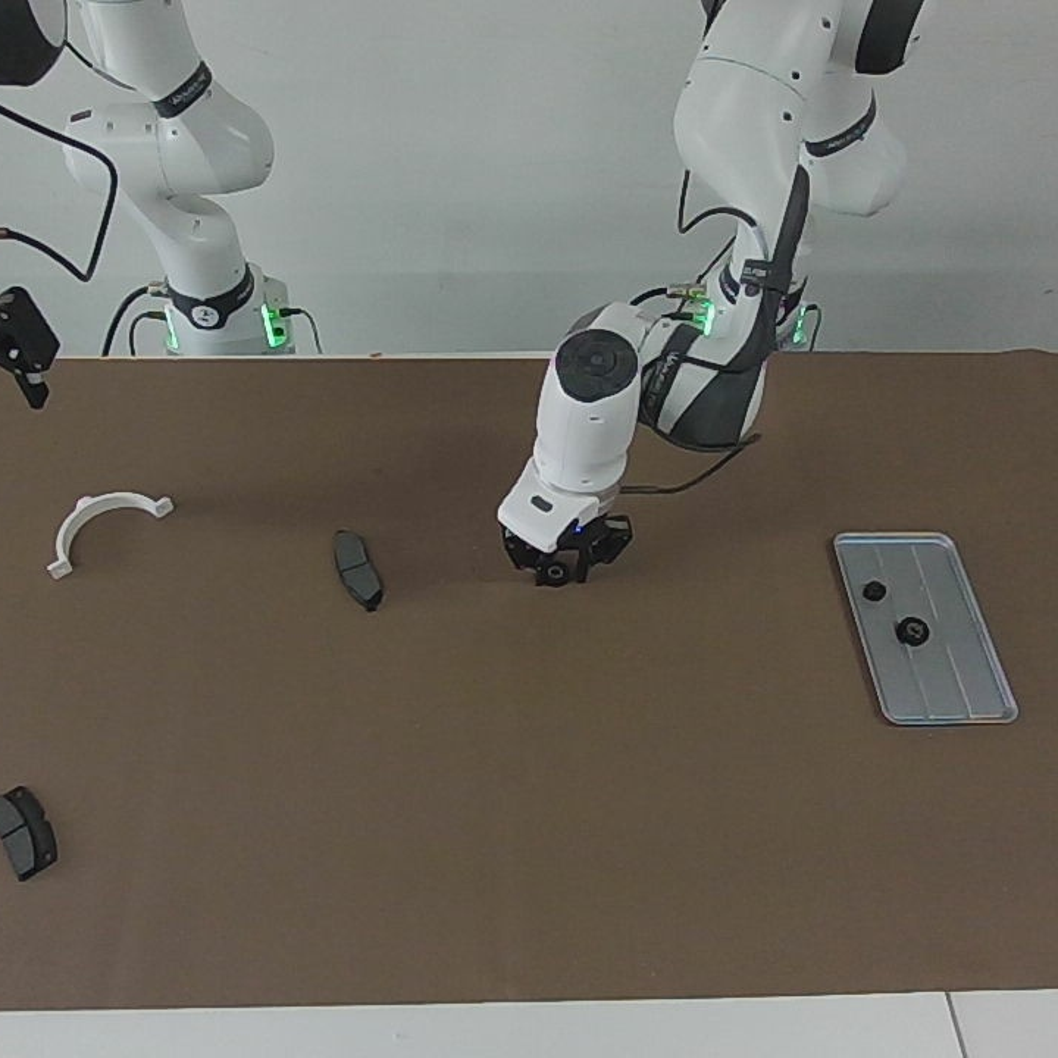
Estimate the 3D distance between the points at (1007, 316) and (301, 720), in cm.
191.2
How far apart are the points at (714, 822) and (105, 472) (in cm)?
81.6
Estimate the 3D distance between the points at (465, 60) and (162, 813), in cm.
130.2
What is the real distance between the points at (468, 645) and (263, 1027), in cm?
40.4
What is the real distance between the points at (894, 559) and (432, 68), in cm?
112.4
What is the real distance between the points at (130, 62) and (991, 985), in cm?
126.5
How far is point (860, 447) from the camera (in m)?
1.15
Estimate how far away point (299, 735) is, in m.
0.92
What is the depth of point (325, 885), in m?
0.83
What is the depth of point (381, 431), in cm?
116.7
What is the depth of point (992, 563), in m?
1.06
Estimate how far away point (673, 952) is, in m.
0.81
